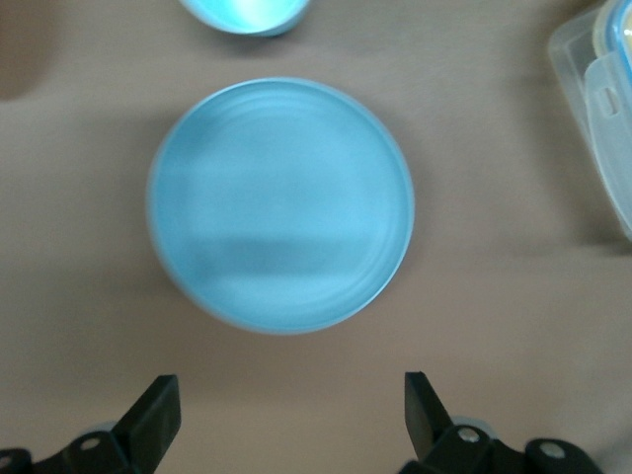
What is the depth value of the blue plate @ x=281, y=201? Give it in centimetres. 31.1
For a two-finger grasp, how wide is the blue plate @ x=281, y=201? Give it in centimetres. 21.1
